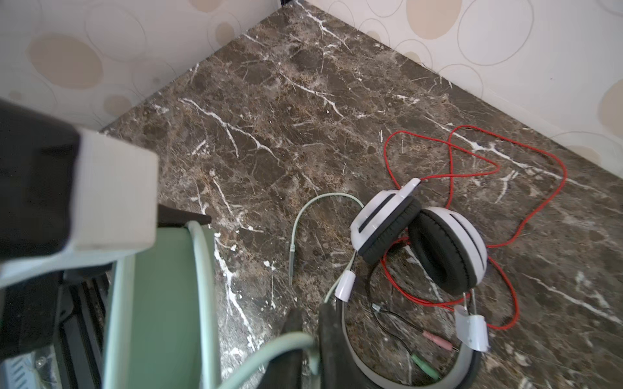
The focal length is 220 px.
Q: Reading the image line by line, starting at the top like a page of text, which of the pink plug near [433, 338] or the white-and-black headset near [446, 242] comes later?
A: The pink plug
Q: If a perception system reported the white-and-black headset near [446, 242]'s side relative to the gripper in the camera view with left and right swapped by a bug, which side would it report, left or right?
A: Left
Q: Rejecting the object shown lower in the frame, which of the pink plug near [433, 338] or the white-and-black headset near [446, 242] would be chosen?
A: The white-and-black headset
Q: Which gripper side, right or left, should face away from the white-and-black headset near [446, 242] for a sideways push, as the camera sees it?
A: Left
